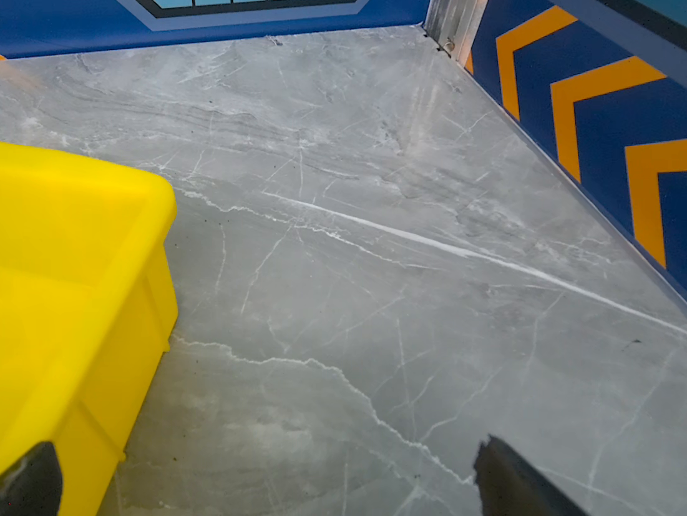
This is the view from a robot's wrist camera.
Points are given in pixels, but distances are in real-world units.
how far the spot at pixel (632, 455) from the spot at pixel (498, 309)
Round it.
7 centimeters
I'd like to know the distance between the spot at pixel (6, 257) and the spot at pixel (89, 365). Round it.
13 centimeters
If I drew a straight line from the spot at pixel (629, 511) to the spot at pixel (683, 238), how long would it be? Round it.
20 centimeters
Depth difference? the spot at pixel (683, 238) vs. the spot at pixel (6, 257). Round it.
14 centimeters
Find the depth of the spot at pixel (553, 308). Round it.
24 centimeters
